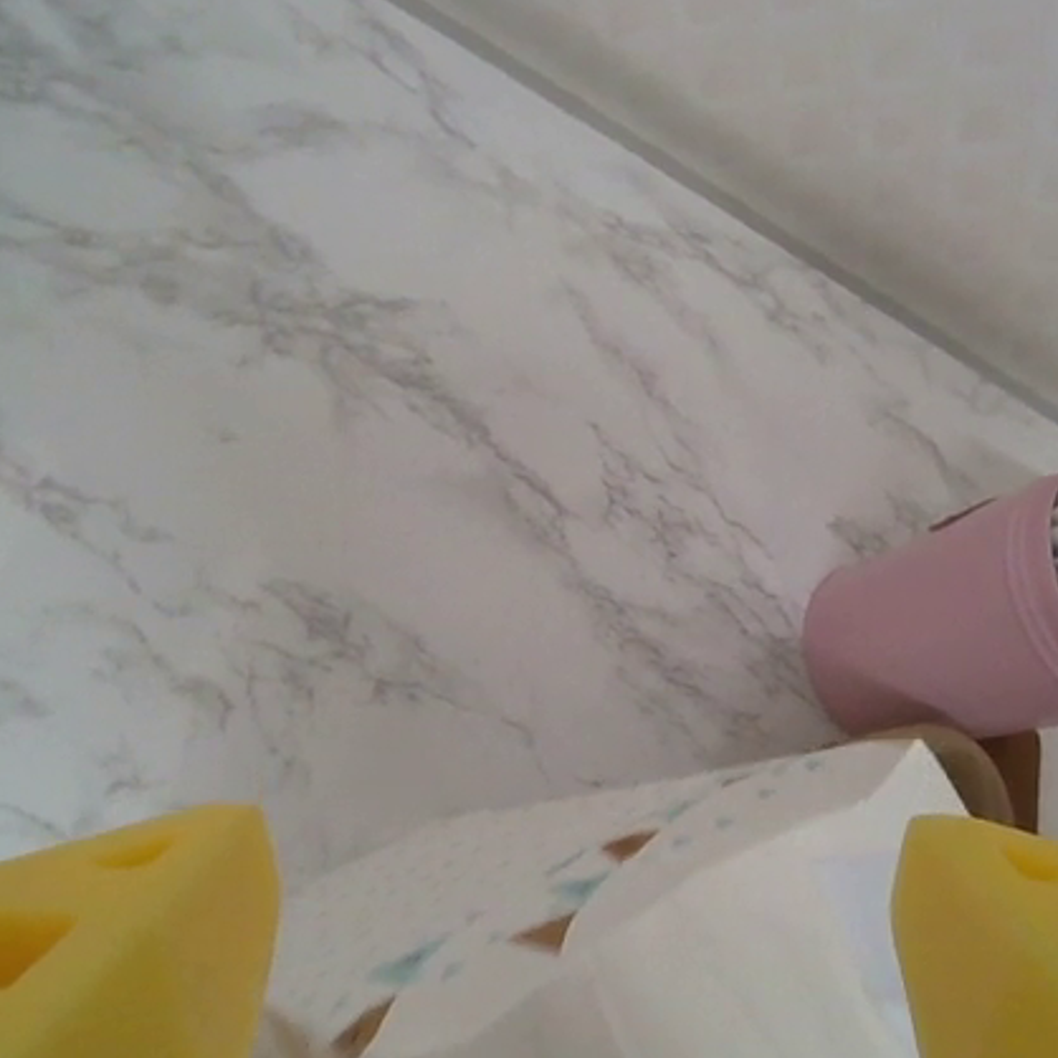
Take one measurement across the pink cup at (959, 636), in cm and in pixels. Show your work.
Physical size ≈ 9.9 cm
Edge pixels: (920, 538), (999, 736)
Size in the image = √((999 - 920)² + (736 - 538)²) = 213 px
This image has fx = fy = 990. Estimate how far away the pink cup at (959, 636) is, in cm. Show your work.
Distance = focal length · physical size / size in the image = 990 · 9.9 / 213 = 46.0 cm
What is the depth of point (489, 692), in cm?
43.8
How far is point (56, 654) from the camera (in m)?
0.366
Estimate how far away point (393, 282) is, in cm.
48.0
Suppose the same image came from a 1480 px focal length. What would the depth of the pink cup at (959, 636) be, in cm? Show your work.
Distance = focal length · physical size / size in the image = 1480 · 9.9 / 213 = 68.8 cm
